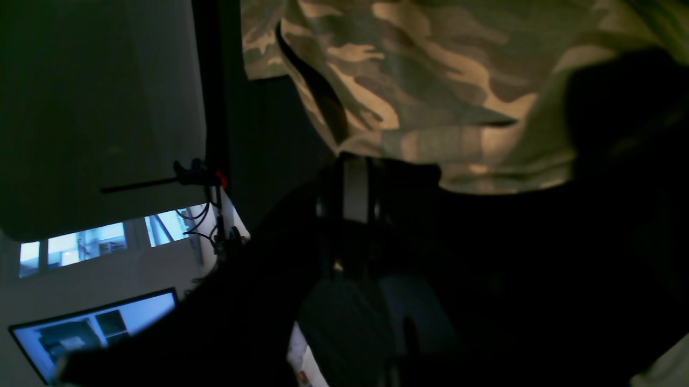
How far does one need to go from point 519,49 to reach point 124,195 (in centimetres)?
83.4

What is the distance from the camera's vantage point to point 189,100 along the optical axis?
2.146 feet

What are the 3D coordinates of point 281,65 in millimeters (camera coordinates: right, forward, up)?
(-66, 283, 128)

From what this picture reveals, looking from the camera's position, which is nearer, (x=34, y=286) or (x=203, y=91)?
(x=203, y=91)

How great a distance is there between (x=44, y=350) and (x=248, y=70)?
3.028ft

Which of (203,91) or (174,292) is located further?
(174,292)

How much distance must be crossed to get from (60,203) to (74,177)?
0.072 metres

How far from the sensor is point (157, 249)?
2.060 meters

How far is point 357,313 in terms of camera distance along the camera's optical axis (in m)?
0.284

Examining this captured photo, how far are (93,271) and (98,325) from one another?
146.4 cm

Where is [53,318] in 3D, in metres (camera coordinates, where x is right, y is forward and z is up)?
(-0.740, 0.713, -0.304)

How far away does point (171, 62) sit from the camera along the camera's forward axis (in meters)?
0.600

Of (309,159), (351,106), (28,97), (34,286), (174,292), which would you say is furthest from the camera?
(34,286)

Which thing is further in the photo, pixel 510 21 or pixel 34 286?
pixel 34 286

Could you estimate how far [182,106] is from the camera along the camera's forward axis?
2.143 feet

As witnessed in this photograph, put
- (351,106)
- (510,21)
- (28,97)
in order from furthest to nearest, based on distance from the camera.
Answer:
(28,97)
(351,106)
(510,21)

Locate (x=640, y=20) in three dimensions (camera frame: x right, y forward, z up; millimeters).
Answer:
(90, 88, 55)

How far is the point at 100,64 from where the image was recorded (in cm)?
54.5

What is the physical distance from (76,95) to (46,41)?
97 millimetres

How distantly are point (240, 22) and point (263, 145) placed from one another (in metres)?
0.148

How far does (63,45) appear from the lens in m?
0.506

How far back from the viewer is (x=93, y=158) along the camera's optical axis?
620mm

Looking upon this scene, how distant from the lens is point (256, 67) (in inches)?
13.10
